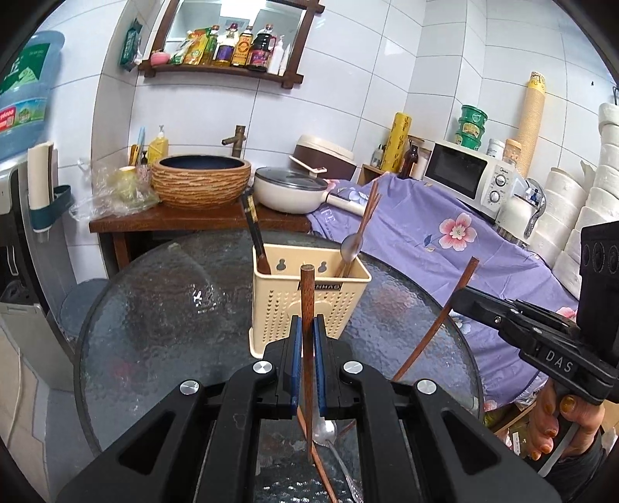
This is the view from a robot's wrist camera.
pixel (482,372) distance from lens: 555 mm
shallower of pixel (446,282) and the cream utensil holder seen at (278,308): The cream utensil holder seen at (278,308)
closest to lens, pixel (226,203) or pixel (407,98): Pixel (226,203)
